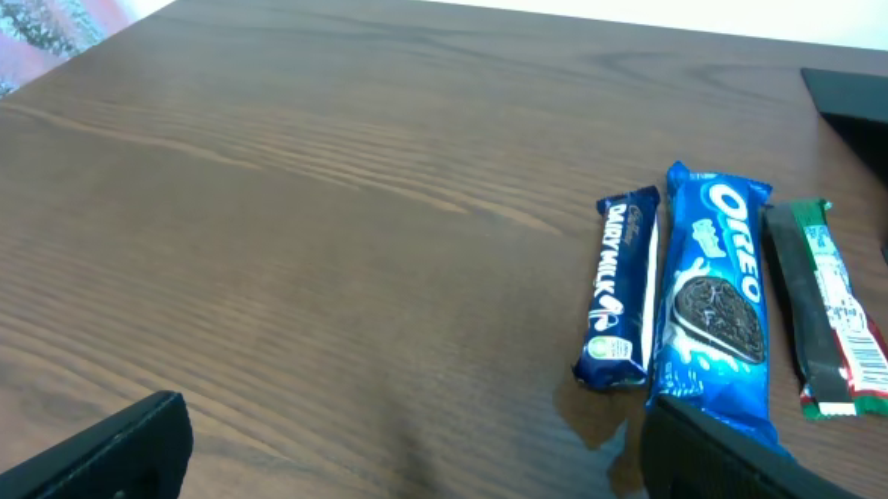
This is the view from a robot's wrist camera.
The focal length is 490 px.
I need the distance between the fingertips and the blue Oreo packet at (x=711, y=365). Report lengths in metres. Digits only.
0.164
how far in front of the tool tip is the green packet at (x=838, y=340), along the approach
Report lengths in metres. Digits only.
0.112
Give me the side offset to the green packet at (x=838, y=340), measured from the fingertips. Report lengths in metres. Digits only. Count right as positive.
+0.199
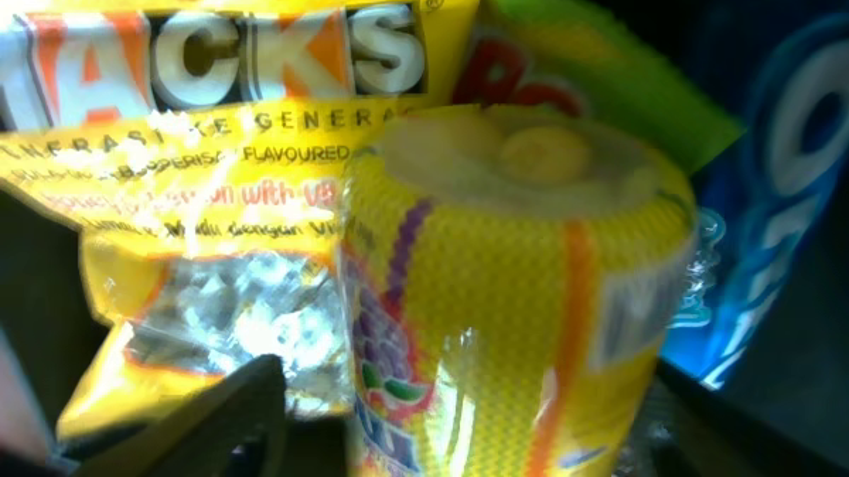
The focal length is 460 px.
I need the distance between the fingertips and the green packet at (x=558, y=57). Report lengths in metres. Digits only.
0.071
